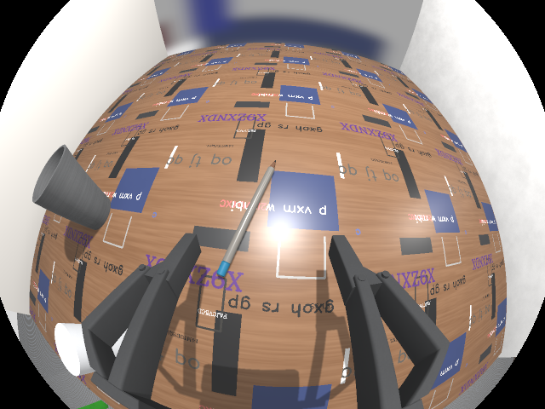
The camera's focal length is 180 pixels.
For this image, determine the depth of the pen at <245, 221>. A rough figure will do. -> 16 cm
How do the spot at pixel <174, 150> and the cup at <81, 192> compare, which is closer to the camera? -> The cup at <81, 192>
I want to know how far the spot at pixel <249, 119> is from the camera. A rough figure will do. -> 24 cm
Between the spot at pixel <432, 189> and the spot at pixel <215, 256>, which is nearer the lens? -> The spot at pixel <215, 256>
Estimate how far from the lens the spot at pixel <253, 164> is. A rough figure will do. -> 20 cm
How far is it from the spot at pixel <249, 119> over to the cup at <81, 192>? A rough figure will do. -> 24 cm
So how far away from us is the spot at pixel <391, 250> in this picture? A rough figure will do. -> 16 cm
